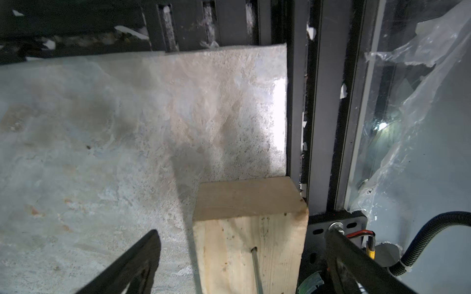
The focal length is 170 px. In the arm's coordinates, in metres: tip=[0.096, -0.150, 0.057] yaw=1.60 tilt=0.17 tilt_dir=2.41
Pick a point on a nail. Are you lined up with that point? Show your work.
Nail: pixel (256, 264)
Going straight down, the gripper lands at: (237, 214)
Offset right in the image ~ 0.014 m
Offset up in the image ~ -0.038 m
Image right, in the arm's axes = (cos(yaw), sin(yaw)) = (cos(1.60), sin(1.60)) = (-0.029, 1.000)
Image up, in the arm's axes = (-sin(yaw), cos(yaw)) = (-1.000, -0.029)
Move = offset right * image right + offset up * image up = 0.014 * (-0.029, 1.000) + (-0.038) * (-1.000, -0.029) = (0.038, 0.015) m
Target = tip + move = (0.096, -0.150) + (0.038, 0.015) = (0.134, -0.135) m
Distance to move = sqrt(0.038**2 + 0.015**2) = 0.041 m
Lined up (within 0.02 m)? 0.041 >= 0.02, so no
